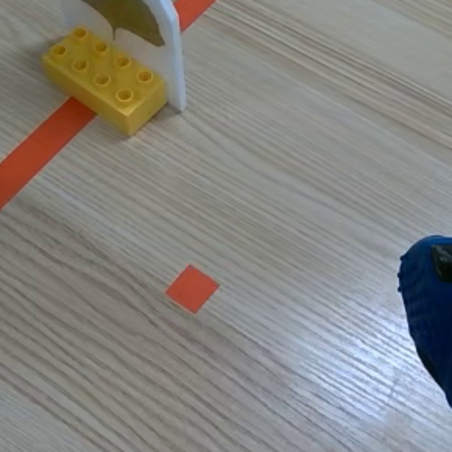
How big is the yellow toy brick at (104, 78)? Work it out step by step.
True size ≈ 6.8 cm
Opposite edges: (56, 45), (155, 113)
Size in pixels = √((155 - 56)² + (113 - 45)²) = 120 px
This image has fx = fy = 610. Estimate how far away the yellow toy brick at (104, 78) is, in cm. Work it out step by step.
Distance from the camera = focal length × true size / size in pixels = 610 × 6.8 / 120 = 34.6 cm
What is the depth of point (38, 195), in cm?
32.0
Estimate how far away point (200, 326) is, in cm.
29.6
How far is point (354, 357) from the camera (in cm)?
29.6
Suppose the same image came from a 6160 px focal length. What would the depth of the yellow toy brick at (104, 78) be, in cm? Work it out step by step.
Distance from the camera = focal length × true size / size in pixels = 6160 × 6.8 / 120 = 349.1 cm
